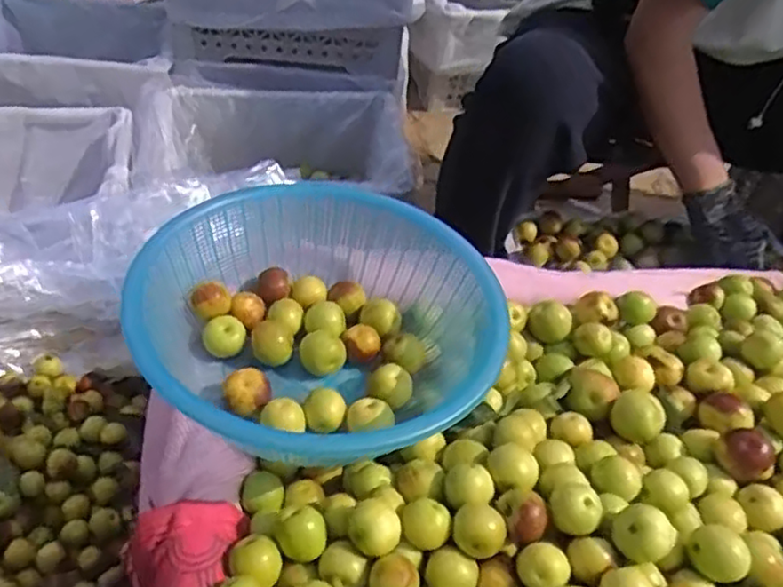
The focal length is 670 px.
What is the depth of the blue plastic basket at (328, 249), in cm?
52.3
